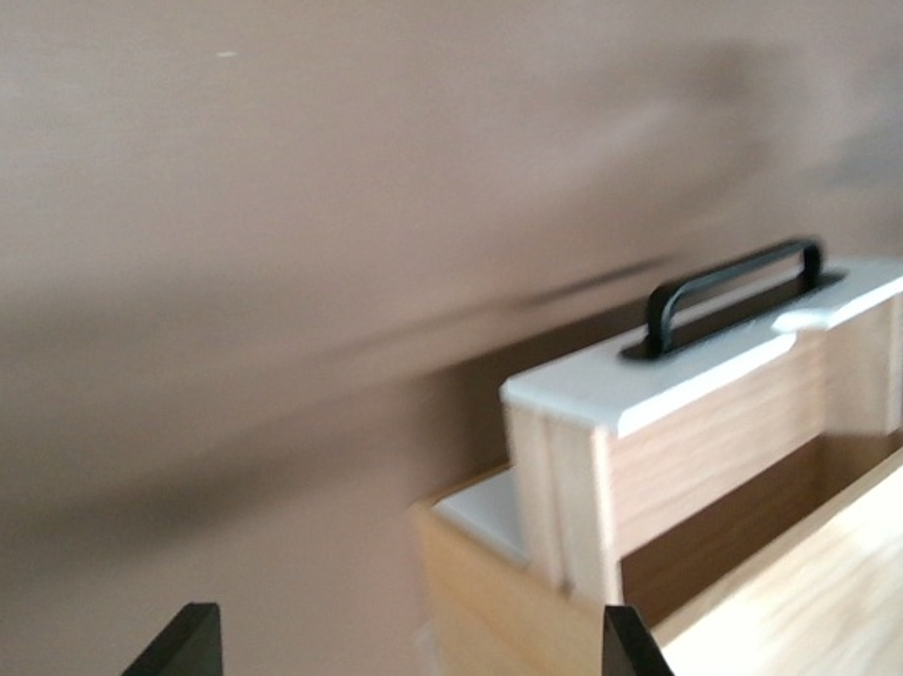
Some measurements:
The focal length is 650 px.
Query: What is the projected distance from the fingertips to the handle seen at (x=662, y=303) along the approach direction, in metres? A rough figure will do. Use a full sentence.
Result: Looking down the gripper's axis, the fingertips are behind the handle seen at (x=662, y=303) by 0.19 metres.
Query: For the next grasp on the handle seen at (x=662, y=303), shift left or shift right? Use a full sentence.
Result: The lateral correction needed for the handle seen at (x=662, y=303) is to the right.
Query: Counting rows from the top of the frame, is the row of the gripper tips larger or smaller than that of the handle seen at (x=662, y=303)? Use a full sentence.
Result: The row number is larger for the gripper tips.
